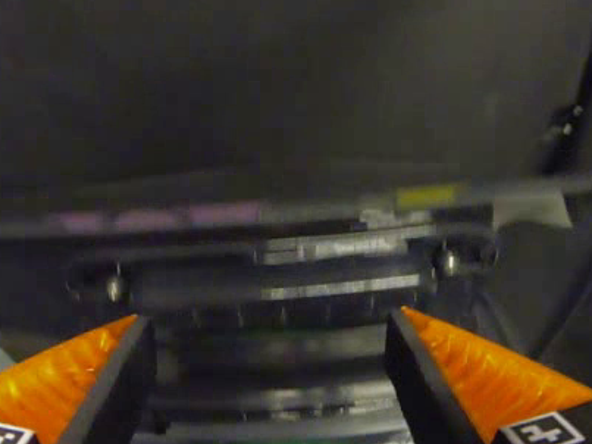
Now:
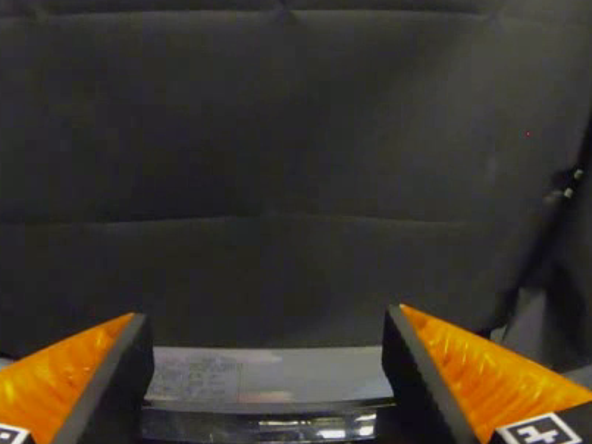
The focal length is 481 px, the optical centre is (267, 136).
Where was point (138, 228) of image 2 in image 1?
[130, 191]
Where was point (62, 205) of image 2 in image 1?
[49, 174]
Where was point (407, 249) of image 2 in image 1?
[407, 194]
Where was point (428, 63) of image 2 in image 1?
[421, 4]
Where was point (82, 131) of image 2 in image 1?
[62, 97]
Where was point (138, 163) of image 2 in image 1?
[123, 125]
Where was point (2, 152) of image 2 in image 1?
out of view
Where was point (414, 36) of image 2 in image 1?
out of view
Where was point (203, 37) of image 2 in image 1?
out of view
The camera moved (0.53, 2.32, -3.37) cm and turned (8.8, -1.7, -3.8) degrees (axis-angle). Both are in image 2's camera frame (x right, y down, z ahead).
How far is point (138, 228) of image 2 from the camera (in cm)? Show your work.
In image 1: (130, 191)
Lens distortion: too large to triangulate
Depth ≈ 71.6 cm
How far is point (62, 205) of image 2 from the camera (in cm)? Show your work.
In image 1: (49, 174)
Lens distortion: too large to triangulate
Depth ≈ 69.2 cm
